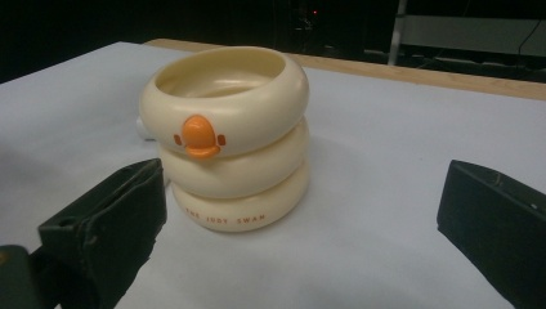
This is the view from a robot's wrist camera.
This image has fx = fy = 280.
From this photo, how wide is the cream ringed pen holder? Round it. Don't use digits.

four inches

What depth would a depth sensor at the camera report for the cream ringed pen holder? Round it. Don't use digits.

five inches

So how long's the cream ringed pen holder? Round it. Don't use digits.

five inches

